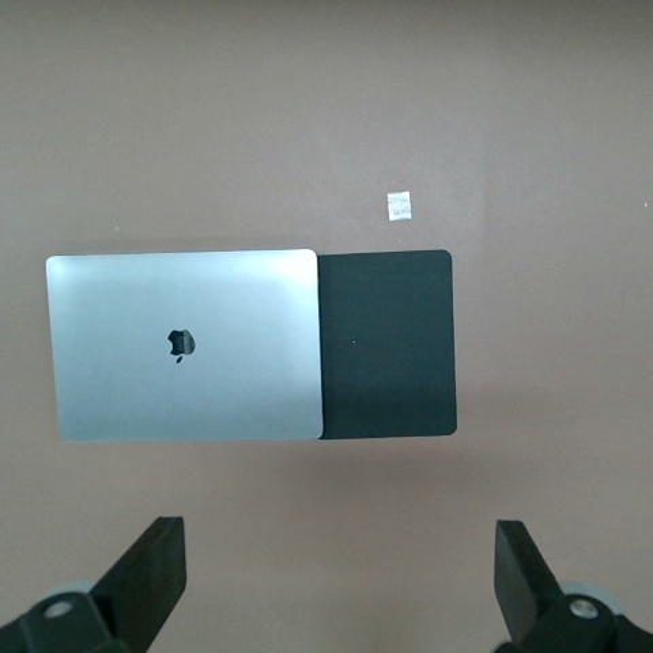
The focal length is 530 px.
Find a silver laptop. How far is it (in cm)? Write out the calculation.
Pixel: (193, 346)
Endpoints: (53, 349), (318, 344)
Size in the image = sqrt((318 - 53)^2 + (349 - 344)^2) = 265 px
Actual size ≈ 29.9 cm
Depth = focal length * actual size / size in the image = 530 * 29.9 / 265 = 59.8 cm
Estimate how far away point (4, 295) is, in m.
0.595
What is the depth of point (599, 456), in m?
0.591
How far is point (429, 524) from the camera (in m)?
0.604
